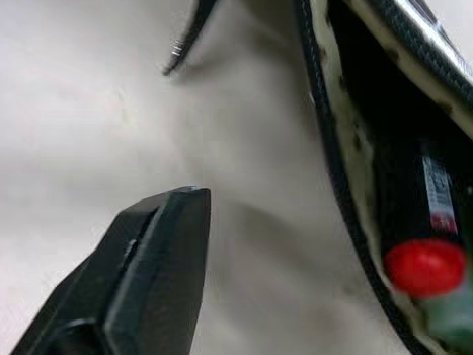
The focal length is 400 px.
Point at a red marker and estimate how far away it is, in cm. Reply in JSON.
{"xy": [421, 250], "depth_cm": 8.4}
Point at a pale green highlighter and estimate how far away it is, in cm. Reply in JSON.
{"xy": [463, 321], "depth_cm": 8.7}
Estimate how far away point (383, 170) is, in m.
0.098
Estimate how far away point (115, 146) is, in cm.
12.3
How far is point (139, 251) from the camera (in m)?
0.064
